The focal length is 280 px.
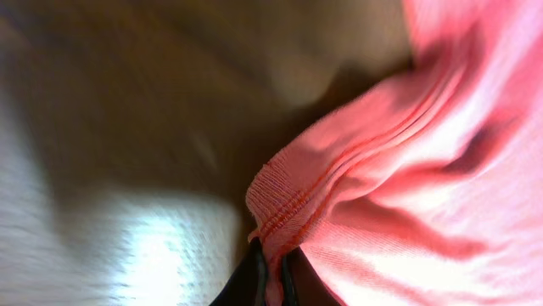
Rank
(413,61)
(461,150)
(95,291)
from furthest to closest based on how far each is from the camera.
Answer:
(461,150) → (413,61) → (95,291)

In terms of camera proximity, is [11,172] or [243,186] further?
[243,186]

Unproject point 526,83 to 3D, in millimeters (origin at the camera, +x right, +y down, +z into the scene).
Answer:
(129, -36, 139)

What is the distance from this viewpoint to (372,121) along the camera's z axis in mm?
112

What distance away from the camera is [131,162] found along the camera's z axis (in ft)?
0.28

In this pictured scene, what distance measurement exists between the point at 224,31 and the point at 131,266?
86 millimetres

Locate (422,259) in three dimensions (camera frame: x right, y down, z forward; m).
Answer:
(0.086, 0.061, 0.158)

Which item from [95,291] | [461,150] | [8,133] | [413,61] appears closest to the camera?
[8,133]

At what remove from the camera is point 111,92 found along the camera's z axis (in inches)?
3.01

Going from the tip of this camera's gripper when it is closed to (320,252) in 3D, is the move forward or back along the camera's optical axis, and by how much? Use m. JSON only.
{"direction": "forward", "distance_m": 0.029}

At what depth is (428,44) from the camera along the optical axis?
0.12 m

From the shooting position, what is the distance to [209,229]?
0.346 ft

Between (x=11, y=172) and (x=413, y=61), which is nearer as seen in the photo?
(x=11, y=172)

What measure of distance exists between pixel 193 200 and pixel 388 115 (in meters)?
0.08

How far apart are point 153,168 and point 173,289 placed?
5.2 cm

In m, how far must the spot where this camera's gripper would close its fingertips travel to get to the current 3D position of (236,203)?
0.02

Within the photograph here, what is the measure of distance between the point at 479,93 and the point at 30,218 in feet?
0.60

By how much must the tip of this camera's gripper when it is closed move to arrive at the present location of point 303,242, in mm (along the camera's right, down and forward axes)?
(13, 3, 19)

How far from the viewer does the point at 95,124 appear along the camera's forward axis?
7.8 centimetres

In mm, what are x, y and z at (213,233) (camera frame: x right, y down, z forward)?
(-23, 31, 107)

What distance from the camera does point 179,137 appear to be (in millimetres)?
89

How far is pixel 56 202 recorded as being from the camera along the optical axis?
0.08 m

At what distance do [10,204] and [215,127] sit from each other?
61mm

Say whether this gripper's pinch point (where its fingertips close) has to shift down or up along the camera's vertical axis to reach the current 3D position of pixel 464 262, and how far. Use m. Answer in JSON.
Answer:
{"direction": "down", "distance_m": 0.037}

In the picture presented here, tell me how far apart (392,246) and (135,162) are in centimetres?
12.7

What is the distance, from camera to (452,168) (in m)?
0.14

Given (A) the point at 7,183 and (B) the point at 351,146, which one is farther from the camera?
(B) the point at 351,146
